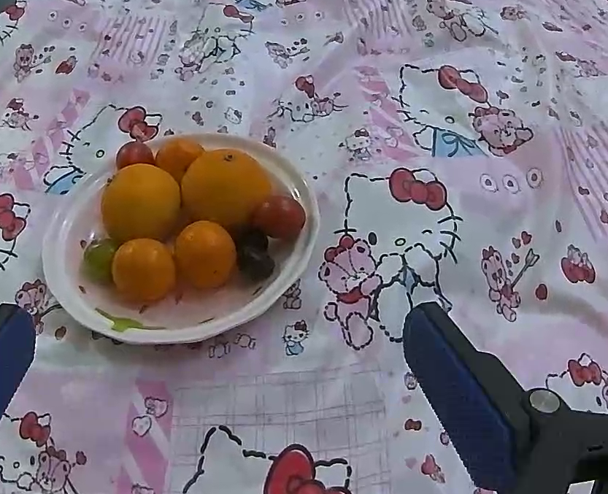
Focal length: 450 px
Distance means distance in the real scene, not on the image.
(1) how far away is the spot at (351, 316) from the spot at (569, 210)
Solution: Estimated: 18.8 centimetres.
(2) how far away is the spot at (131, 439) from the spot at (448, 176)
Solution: Estimated: 27.6 centimetres.
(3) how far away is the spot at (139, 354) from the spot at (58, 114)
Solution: Estimated: 29.3 centimetres.
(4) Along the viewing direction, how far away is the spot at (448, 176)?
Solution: It's about 32.3 centimetres away.
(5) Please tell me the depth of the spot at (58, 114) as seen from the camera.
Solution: Roughly 40.4 centimetres from the viewpoint.
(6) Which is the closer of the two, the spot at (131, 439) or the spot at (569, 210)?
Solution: That's the spot at (131, 439).
